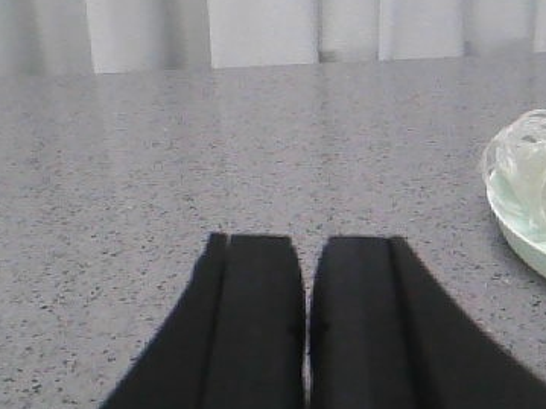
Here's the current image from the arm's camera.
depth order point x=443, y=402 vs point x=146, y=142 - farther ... point x=146, y=142
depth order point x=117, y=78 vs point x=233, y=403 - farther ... point x=117, y=78
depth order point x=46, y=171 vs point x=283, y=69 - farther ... point x=283, y=69
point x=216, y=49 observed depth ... 70.3 cm
